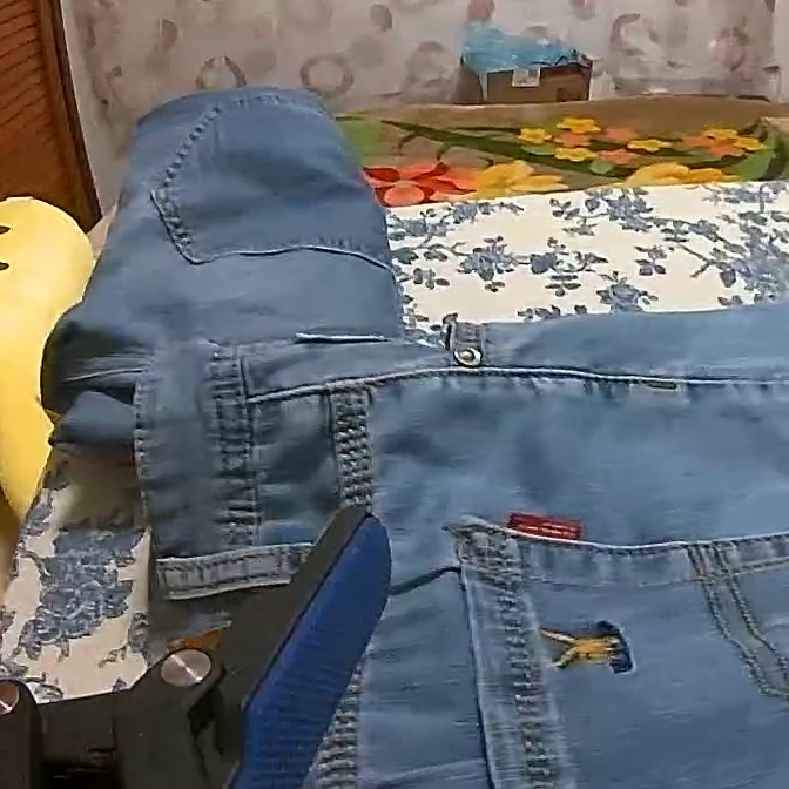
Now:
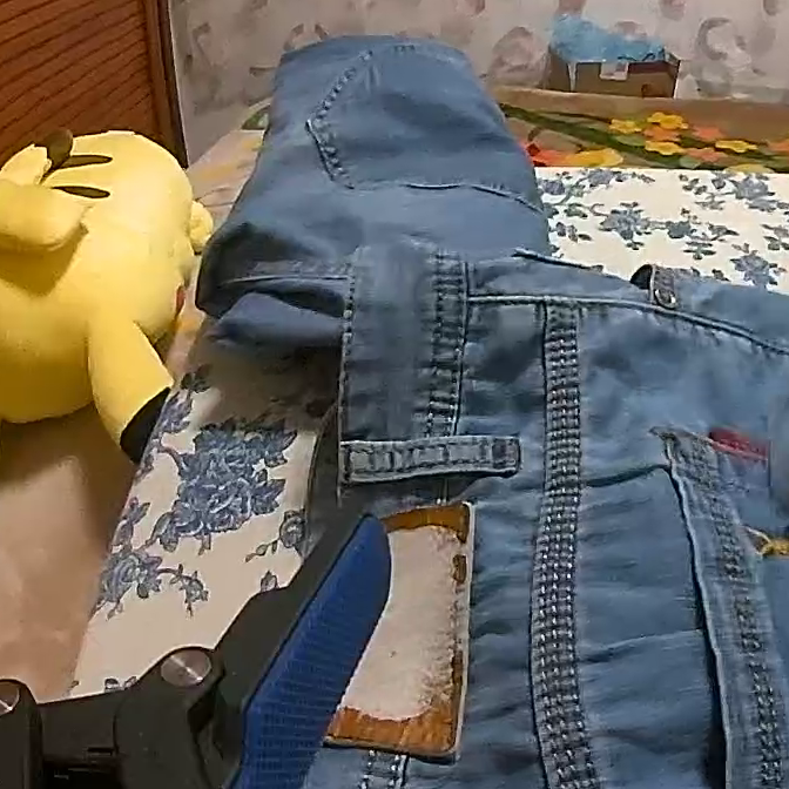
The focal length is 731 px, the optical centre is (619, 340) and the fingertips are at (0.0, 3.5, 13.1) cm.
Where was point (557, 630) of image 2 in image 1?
[339, 759]
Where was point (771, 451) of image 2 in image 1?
[595, 526]
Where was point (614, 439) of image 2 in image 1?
[412, 535]
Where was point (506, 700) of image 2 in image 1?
out of view
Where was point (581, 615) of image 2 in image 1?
[364, 743]
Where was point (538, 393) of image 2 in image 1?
[333, 490]
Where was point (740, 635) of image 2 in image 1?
[526, 763]
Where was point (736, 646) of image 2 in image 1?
[521, 775]
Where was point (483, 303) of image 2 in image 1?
[264, 402]
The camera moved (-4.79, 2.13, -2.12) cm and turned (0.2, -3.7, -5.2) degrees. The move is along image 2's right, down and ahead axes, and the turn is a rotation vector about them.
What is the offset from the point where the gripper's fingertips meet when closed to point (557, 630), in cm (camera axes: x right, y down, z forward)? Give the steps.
Match in image 1: (339, 759)
Lens distortion: too large to triangulate
Depth ≈ 16.4 cm
Right of the camera ≈ -1.5 cm
Down from the camera ≈ 6.9 cm
From the fingertips = (right, down, depth) - fingertips = (-1.5, 6.9, 16.4) - (0.0, 3.5, 13.1) = (-1.5, 3.4, 3.3) cm
If I closed now, would that point be between the fingertips? no
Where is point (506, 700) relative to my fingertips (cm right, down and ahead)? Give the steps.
Match in image 1: out of view, so can't triangulate
Depth ≈ 15.1 cm
Right of the camera ≈ -2.6 cm
Down from the camera ≈ 8.2 cm
From the fingertips = (right, down, depth) - fingertips = (-2.6, 8.2, 15.1) - (0.0, 3.5, 13.1) = (-2.6, 4.7, 2.0) cm
If I closed now, would that point be between the fingertips? no
